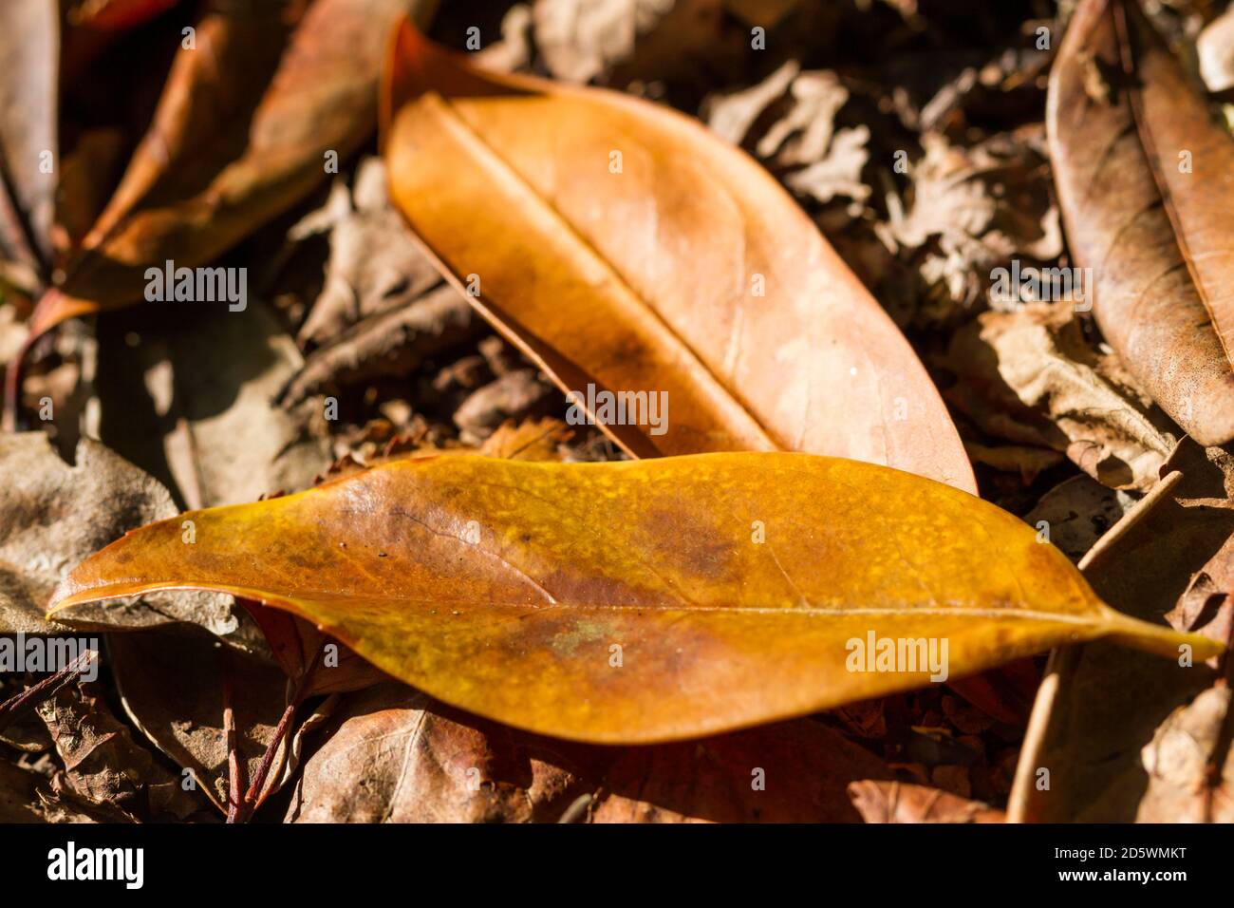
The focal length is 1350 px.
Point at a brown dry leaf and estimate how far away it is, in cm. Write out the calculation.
Pixel: (638, 583)
Opposite edges: (85, 566), (1217, 644)
Size in the image = sqrt((1217 - 85)^2 + (644 - 566)^2) = 1135 px
Physical size: about 10.3 cm
Depth = focal length * physical size / size in the image = 1350 * 10.3 / 1135 = 12.3 cm
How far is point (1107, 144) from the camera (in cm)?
15.8
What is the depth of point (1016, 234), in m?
0.170
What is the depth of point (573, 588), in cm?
12.4
